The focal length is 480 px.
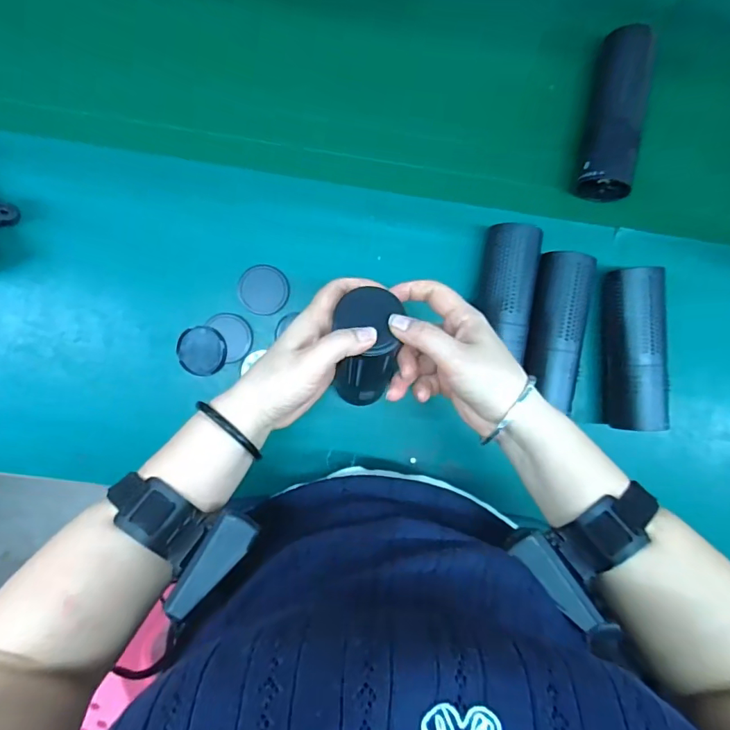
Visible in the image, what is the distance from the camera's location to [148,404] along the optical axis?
1.627 ft

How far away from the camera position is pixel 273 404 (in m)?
0.337

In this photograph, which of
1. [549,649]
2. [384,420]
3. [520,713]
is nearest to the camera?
[520,713]

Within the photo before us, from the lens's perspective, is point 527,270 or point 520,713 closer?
point 520,713

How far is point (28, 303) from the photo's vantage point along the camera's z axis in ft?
1.631

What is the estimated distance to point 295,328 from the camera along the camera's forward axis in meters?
0.346

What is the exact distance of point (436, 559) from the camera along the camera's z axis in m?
0.280

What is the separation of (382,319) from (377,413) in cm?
20.0

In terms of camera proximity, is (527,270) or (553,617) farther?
(527,270)

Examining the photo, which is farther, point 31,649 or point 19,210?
point 19,210

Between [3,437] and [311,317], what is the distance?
377 millimetres

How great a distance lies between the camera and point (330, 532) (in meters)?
0.322

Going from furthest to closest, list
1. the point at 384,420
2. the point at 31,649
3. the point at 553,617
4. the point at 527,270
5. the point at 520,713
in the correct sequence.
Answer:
1. the point at 384,420
2. the point at 527,270
3. the point at 553,617
4. the point at 31,649
5. the point at 520,713

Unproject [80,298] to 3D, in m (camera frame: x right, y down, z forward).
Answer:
(-0.299, -0.070, 0.509)

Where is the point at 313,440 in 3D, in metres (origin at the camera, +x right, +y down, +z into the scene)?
(-0.055, 0.080, 0.513)

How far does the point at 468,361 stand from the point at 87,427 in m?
0.399

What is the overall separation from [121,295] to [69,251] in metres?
0.074

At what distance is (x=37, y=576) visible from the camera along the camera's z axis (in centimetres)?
27.5

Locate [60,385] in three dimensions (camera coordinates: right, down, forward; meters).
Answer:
(-0.313, 0.021, 0.498)

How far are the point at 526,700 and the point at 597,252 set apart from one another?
47.8 centimetres

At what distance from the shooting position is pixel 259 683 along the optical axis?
0.161 metres

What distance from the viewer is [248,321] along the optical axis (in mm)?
504

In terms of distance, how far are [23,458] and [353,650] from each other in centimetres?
47.2
